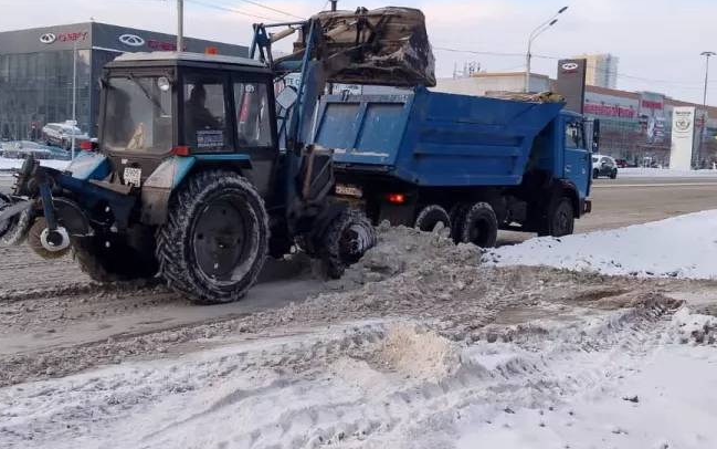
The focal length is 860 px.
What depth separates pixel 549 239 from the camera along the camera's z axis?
1197 centimetres

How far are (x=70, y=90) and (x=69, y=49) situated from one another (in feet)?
9.21

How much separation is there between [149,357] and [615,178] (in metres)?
39.1

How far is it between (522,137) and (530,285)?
14.8ft

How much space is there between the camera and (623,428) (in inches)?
192

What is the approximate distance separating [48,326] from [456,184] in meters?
6.97

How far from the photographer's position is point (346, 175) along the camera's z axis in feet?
40.5

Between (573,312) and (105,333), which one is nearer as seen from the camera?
(105,333)

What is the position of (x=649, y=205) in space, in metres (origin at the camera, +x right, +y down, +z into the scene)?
(7.90, -0.53, 23.92)

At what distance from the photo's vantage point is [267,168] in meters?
8.83

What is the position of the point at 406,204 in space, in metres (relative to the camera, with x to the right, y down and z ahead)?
(0.66, -0.29, 12.04)

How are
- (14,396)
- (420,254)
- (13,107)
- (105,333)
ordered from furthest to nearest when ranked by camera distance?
(13,107), (420,254), (105,333), (14,396)

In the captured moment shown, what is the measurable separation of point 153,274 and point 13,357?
315 centimetres

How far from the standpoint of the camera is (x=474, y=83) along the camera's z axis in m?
65.9

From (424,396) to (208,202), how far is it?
11.1 ft

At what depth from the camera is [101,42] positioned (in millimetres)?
56239

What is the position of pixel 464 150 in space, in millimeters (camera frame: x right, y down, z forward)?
(1531, -1065, 12565)

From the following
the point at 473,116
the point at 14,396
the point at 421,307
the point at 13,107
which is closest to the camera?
the point at 14,396

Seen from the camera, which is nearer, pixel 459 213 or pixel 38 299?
pixel 38 299

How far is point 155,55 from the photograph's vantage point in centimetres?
804

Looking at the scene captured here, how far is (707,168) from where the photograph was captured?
251 feet

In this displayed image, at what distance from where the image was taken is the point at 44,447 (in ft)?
13.9

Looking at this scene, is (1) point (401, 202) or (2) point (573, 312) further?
(1) point (401, 202)
